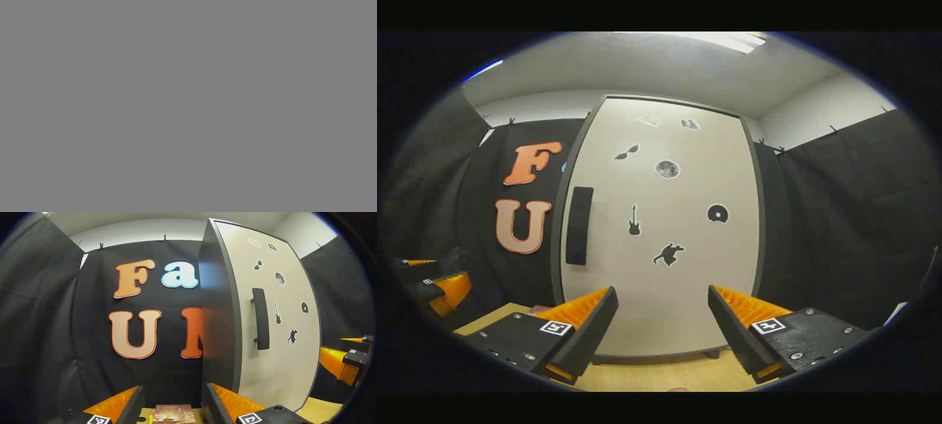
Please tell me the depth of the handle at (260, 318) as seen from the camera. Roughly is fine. 243 mm.
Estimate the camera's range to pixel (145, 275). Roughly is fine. 796 mm.
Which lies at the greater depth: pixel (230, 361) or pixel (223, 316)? Pixel (223, 316).
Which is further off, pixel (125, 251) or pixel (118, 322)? Pixel (125, 251).
